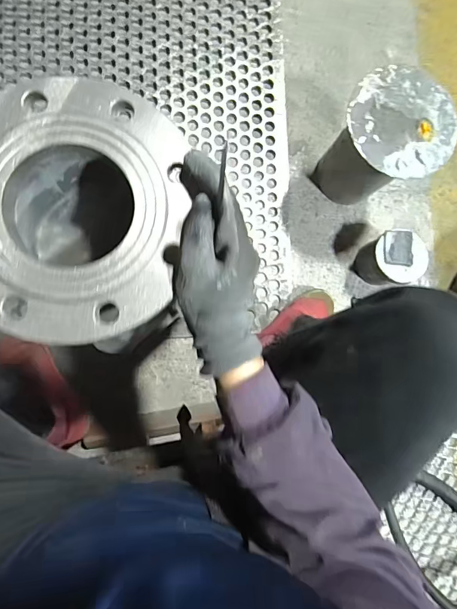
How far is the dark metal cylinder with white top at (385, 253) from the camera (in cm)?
67.9
